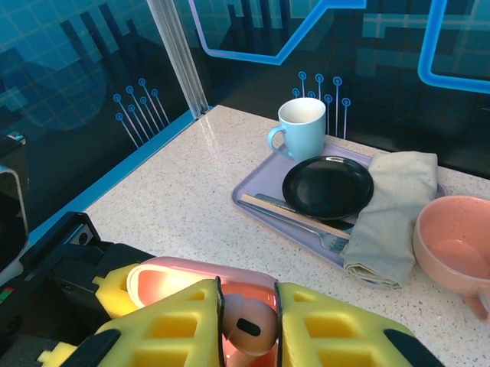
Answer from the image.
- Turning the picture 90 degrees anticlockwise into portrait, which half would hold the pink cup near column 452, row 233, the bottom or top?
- top
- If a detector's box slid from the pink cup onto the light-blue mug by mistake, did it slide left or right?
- left
